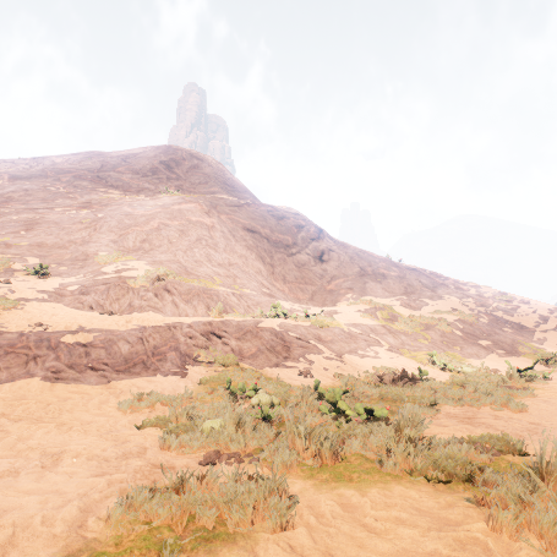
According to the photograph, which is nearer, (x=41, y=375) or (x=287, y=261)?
(x=41, y=375)

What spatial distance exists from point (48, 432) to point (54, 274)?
397 inches

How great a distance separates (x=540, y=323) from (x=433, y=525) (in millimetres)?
22292

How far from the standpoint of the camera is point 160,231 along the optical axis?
1868 centimetres

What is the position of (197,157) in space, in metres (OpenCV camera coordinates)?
(-8.41, -12.87, 41.00)

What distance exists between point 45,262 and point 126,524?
14.5 metres

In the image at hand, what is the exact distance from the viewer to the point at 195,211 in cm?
2151

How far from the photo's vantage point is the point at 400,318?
1662cm

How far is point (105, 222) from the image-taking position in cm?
1857

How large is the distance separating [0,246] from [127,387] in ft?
38.1

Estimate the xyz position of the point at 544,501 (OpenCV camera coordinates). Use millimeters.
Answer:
(1976, 1642, 2916)

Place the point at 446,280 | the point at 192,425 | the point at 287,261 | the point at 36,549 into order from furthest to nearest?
the point at 446,280
the point at 287,261
the point at 192,425
the point at 36,549

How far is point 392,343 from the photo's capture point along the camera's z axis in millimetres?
13819

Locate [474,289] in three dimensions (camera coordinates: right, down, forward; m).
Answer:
(13.26, 0.69, 25.85)

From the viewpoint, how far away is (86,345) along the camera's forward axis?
9.12 m

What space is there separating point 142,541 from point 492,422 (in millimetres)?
5113

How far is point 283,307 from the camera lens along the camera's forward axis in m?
15.9

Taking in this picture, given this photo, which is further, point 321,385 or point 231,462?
point 321,385

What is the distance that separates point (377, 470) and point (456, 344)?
44.1ft

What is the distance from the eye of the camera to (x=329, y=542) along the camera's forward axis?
2.61m

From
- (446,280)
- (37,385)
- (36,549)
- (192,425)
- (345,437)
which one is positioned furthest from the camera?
(446,280)

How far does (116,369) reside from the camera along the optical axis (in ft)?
29.0

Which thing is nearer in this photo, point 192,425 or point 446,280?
point 192,425
